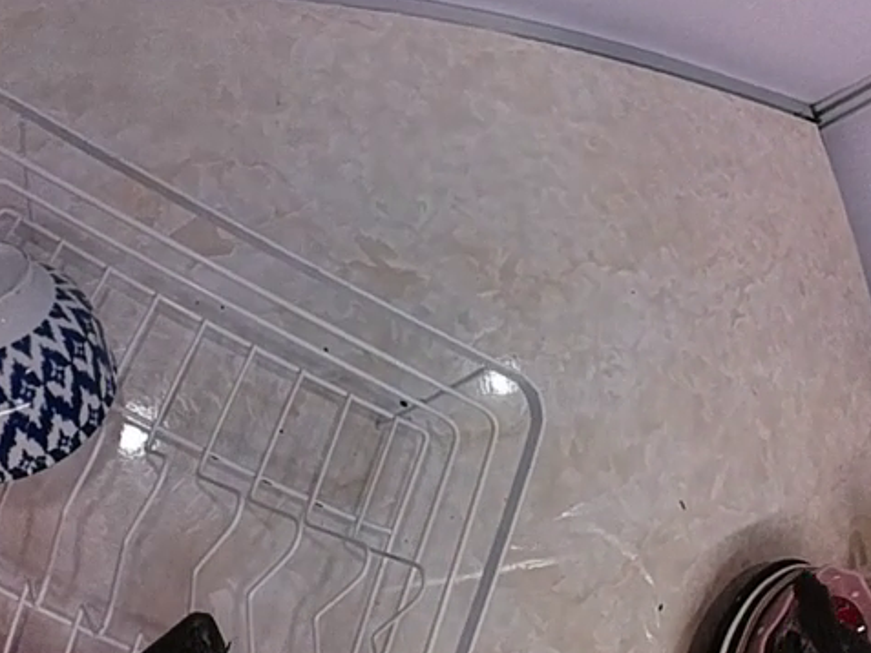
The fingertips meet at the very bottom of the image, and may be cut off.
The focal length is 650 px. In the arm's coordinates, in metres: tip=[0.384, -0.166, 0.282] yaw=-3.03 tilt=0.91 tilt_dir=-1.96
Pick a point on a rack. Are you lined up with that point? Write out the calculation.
Rack: pixel (305, 471)
Spot straight below the gripper: (241, 563)
Error right in the image ≈ 0.035 m
Error up in the image ≈ 0.053 m
Image right, in the arm's axes = (cos(yaw), sin(yaw)) = (cos(-3.03), sin(-3.03)) = (-0.994, -0.111)
Image up, in the arm's axes = (-sin(yaw), cos(yaw)) = (0.111, -0.994)
Move = error right × image right + error up × image up = 0.035 × (-0.994, -0.111) + 0.053 × (0.111, -0.994) = (-0.029, -0.057) m
Goal = tip + move = (0.384, -0.166) + (-0.029, -0.057) = (0.355, -0.223) m
Distance to move = √((-0.029)² + (-0.057)²) = 0.064 m
Lined up (within 0.02 m)? 0.064 ≥ 0.02, so no
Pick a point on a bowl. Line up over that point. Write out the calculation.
Bowl: pixel (10, 365)
Spot straight below the gripper: (241, 563)
Error right in the image ≈ -0.110 m
Error up in the image ≈ 0.069 m
Image right, in the arm's axes = (cos(yaw), sin(yaw)) = (cos(-3.03), sin(-3.03)) = (-0.994, -0.111)
Image up, in the arm's axes = (-sin(yaw), cos(yaw)) = (0.111, -0.994)
Move = error right × image right + error up × image up = -0.110 × (-0.994, -0.111) + 0.069 × (0.111, -0.994) = (0.117, -0.056) m
Goal = tip + move = (0.384, -0.166) + (0.117, -0.056) = (0.501, -0.222) m
Distance to move = √(0.117² + (-0.056)²) = 0.130 m
Lined up before moving (within 0.02 m)? 0.130 ≥ 0.02, so no
